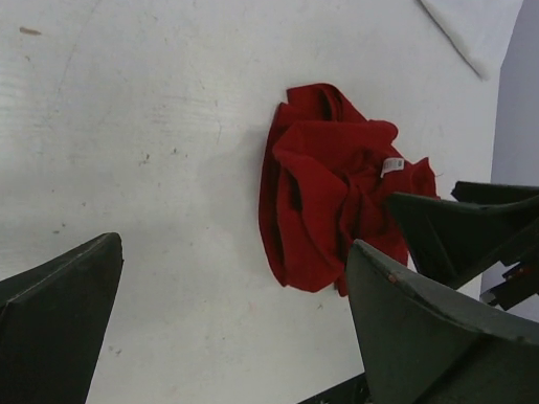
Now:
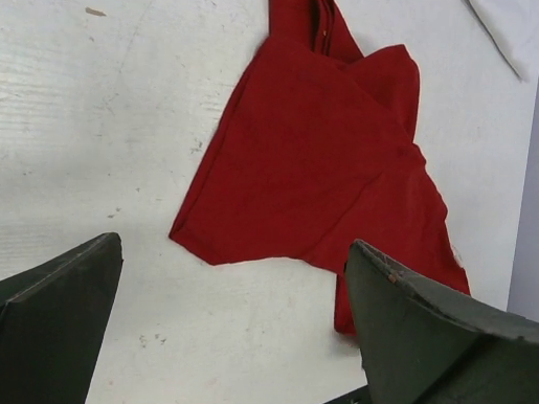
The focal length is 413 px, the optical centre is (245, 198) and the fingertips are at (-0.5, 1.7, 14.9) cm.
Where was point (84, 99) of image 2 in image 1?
[22, 118]
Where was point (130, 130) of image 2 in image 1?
[72, 146]
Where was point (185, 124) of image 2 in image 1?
[131, 137]
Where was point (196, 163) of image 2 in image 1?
[144, 176]
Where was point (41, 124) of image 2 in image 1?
out of view
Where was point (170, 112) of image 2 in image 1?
[114, 126]
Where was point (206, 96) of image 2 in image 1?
[152, 109]
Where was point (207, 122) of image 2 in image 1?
[154, 135]
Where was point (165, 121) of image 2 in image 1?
[110, 136]
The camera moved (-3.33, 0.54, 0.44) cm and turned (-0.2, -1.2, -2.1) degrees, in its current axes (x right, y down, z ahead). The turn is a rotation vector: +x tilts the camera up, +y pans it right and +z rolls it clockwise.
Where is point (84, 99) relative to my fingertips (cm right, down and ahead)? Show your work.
In image 1: (22, 118)
Lens distortion: small
With the camera's turn undone = (22, 118) rotated by (0.2, 1.2, 2.1) degrees = (36, 110)
Parallax in x = 36 - 84 = -48 px
Pixels from centre = 36 - 245 = -209 px
Depth = (focal length · move right - pixels from centre · move ahead) / parallax = (413 · (-3.33) - (-209) · 0.44) / (-48) = (-1375.29 - (-91.96)) / (-48) = -1283.33 / (-48) = 26.7 cm
Right of the camera = (x - centre x) · depth / focal length = (84 - 245) · 26.7 / 413 = -10.4 cm
Down from the camera = (y - centre y) · depth / focal length = (99 - 198) · 26.7 / 413 = -6.4 cm
From the fingertips = (right, down, depth) - fingertips = (-10.4, -6.4, 26.7) - (-0.5, 1.7, 14.9) = (-9.9, -8.1, 11.8) cm
Would the fingertips close on that exact spot? no
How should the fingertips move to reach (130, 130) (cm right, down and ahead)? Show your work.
In image 1: (72, 146)
Lens distortion: small
With the camera's turn undone = (72, 146) rotated by (0.2, 1.2, 2.1) degrees = (84, 139)
Parallax in x = 84 - 130 = -46 px
Pixels from centre = 84 - 245 = -161 px
Depth = (focal length · move right - pixels from centre · move ahead) / parallax = (413 · (-3.33) - (-161) · 0.44) / (-46) = (-1375.29 - (-70.84)) / (-46) = -1304.45 / (-46) = 28.4 cm
Right of the camera = (x - centre x) · depth / focal length = (130 - 245) · 28.4 / 413 = -7.9 cm
Down from the camera = (y - centre y) · depth / focal length = (130 - 198) · 28.4 / 413 = -4.7 cm
From the fingertips = (right, down, depth) - fingertips = (-7.9, -4.7, 28.4) - (-0.5, 1.7, 14.9) = (-7.4, -6.4, 13.5) cm
Would the fingertips close on that exact spot? no
